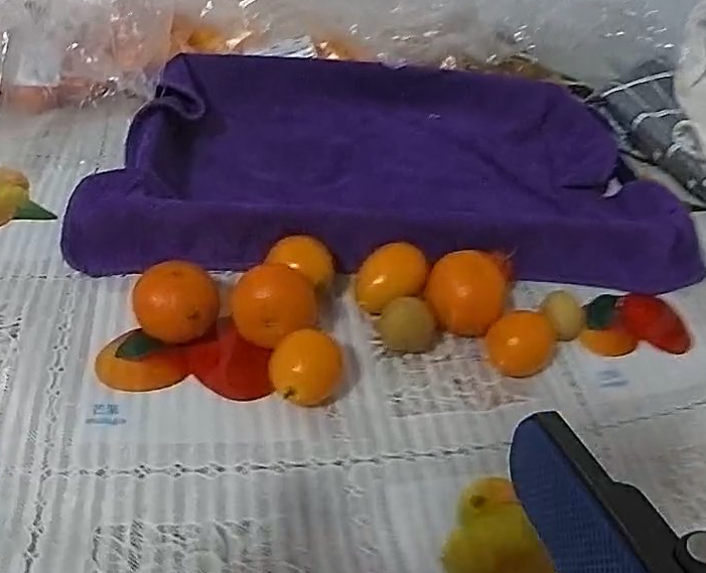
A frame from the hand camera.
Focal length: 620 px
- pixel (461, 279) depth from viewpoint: 11.6 in.
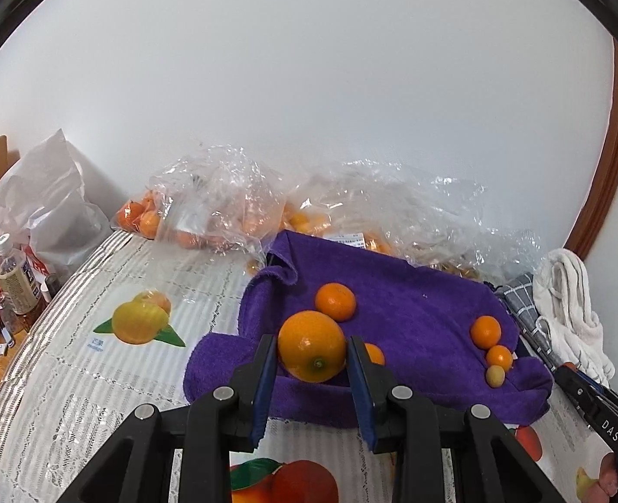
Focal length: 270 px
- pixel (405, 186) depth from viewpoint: 14.7 in.
